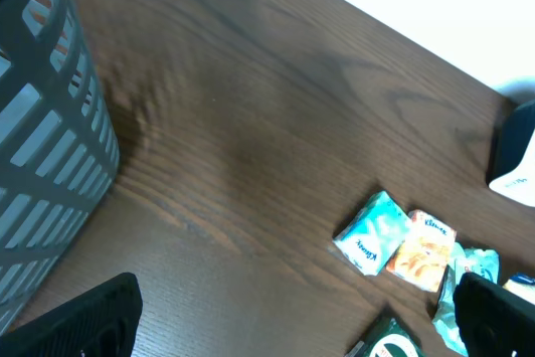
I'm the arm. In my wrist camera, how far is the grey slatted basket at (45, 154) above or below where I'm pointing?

Up: 1.0 cm

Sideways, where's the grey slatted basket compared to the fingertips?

Left: 12.7 cm

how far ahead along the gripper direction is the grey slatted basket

8.3 cm

